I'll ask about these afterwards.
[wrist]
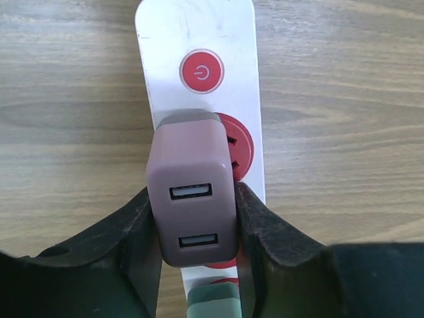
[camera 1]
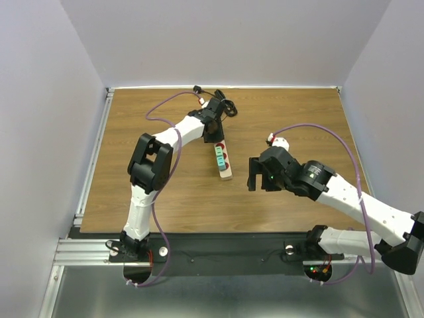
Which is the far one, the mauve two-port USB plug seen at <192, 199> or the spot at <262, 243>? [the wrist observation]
mauve two-port USB plug seen at <192, 199>

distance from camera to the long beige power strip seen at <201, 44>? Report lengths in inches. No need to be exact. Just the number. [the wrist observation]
5

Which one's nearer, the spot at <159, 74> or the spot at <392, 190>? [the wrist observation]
spot at <159, 74>

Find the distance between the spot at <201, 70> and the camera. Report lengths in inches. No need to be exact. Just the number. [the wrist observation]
5

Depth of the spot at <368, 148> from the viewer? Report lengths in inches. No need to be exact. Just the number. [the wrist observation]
8

